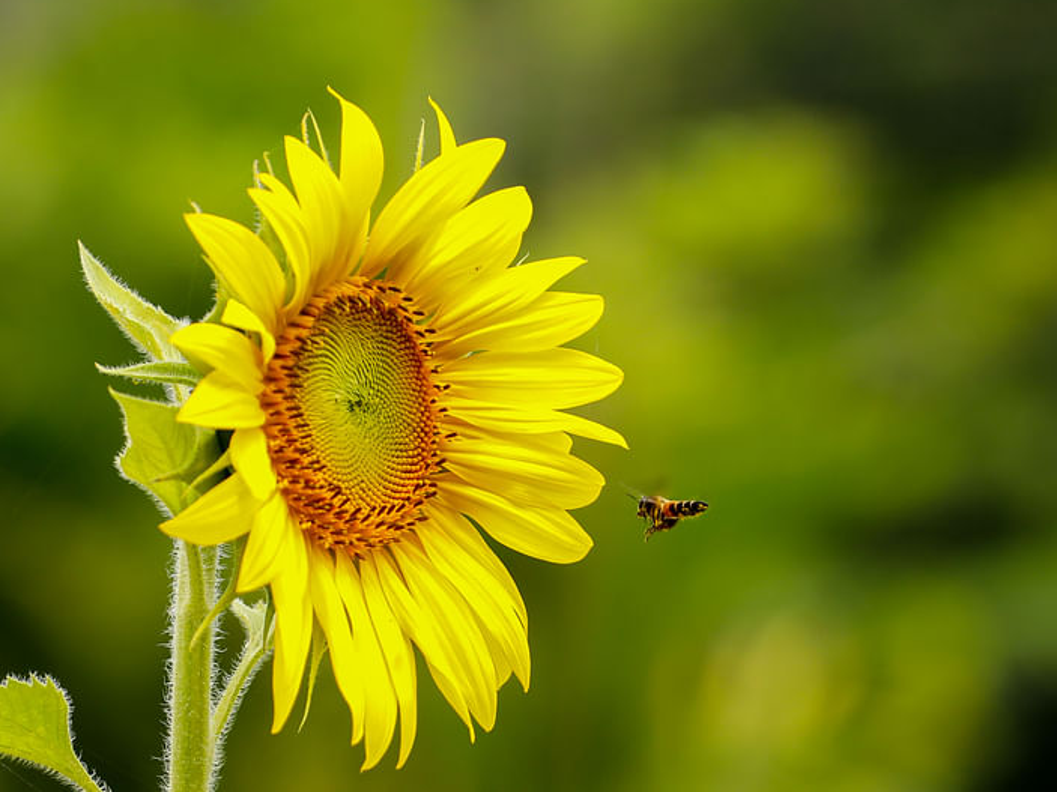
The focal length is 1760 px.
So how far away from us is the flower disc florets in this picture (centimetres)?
38.0 cm
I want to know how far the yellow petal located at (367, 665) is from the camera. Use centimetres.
33.4 cm
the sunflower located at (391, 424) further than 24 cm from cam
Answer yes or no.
yes
